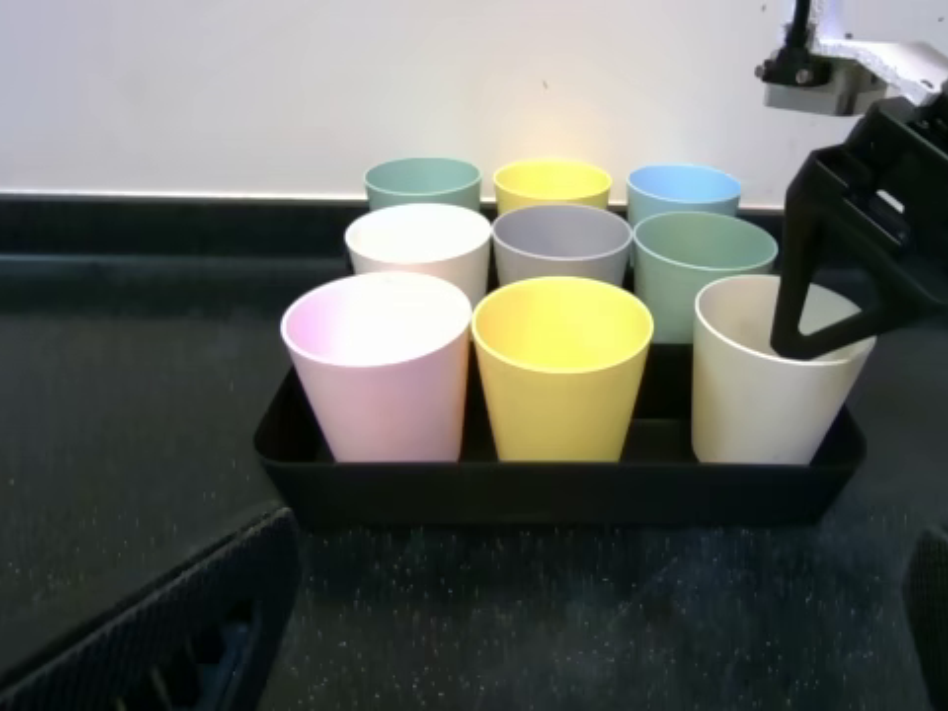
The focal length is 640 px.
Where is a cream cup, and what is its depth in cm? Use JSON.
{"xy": [771, 397], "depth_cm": 25.3}
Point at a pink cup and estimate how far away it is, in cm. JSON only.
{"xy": [376, 366], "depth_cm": 22.9}
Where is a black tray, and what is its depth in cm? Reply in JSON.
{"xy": [546, 484], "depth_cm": 26.1}
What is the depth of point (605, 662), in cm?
23.2
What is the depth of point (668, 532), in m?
0.284
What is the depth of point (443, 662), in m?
0.229
